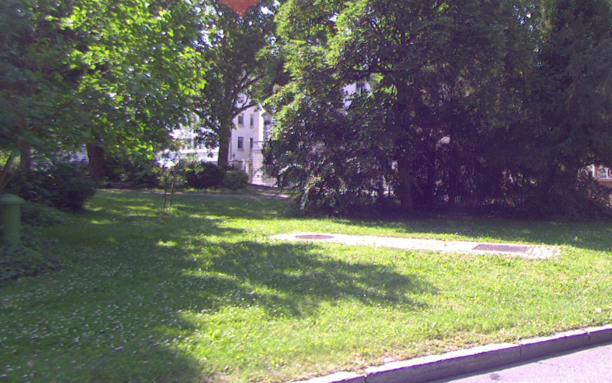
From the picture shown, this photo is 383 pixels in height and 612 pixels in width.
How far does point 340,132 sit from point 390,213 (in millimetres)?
3512

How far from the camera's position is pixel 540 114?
53.4 feet

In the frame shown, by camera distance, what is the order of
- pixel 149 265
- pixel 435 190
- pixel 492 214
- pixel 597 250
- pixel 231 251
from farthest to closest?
pixel 435 190 → pixel 492 214 → pixel 597 250 → pixel 231 251 → pixel 149 265

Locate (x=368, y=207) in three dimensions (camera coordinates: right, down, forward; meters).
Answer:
(2.28, 0.56, 19.15)

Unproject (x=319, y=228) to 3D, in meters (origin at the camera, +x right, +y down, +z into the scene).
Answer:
(0.35, 0.86, 12.98)

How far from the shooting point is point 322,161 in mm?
16093

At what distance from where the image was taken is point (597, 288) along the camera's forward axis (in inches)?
254

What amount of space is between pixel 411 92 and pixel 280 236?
8.63m

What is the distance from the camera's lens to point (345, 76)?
59.4ft

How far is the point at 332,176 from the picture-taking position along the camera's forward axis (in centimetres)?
1751

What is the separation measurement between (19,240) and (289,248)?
376 cm

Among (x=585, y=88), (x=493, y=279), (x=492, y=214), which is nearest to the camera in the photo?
(x=493, y=279)

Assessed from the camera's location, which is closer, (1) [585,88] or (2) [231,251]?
(2) [231,251]

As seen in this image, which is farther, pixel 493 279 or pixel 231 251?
pixel 231 251

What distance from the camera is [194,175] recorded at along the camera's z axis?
115ft

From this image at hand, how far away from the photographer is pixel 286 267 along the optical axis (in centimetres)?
737

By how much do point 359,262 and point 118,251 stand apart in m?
3.64

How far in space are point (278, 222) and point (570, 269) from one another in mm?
7870

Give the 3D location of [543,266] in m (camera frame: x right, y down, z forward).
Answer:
(3.63, 1.11, 7.68)

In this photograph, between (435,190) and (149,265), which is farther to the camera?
(435,190)

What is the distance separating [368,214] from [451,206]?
7115mm

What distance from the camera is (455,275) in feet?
22.5

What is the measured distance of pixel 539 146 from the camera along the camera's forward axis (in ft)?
52.0
